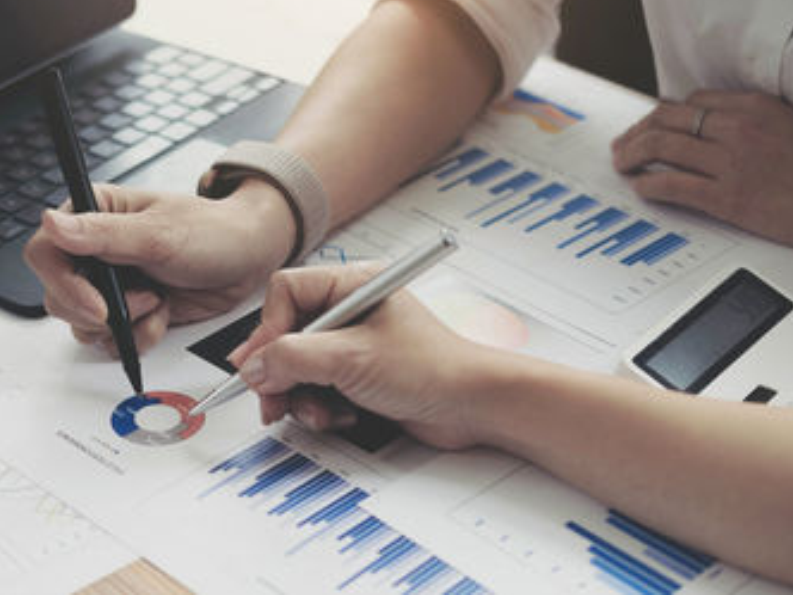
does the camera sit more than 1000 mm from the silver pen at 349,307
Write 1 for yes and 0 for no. 0
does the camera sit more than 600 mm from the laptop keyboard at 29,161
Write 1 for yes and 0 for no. 1
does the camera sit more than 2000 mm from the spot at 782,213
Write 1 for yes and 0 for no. 0
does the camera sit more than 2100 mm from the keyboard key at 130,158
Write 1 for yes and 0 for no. 0
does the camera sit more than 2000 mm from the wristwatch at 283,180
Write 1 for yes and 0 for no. 0
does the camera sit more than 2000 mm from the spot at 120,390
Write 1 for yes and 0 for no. 0
